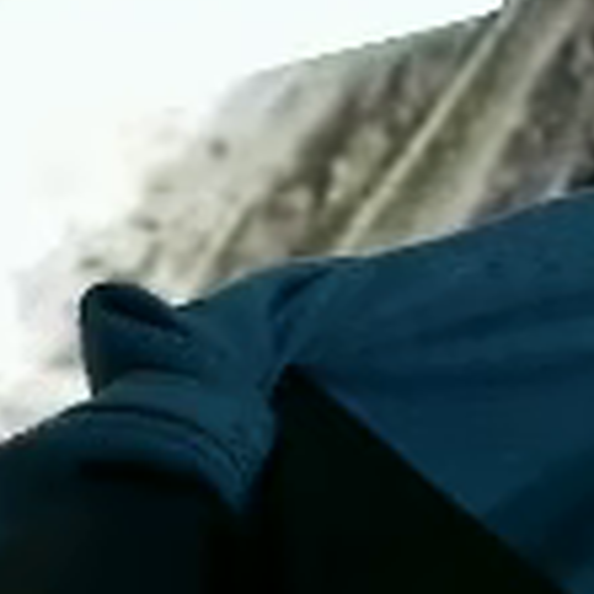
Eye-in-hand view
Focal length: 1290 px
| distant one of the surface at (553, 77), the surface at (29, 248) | the surface at (553, 77) |
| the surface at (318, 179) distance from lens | 335 mm |
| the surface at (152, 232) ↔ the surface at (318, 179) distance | 47 mm |
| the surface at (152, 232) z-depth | 319 mm |
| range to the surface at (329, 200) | 336 mm |
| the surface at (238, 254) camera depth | 327 mm |
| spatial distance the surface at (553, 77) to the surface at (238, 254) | 106 mm |
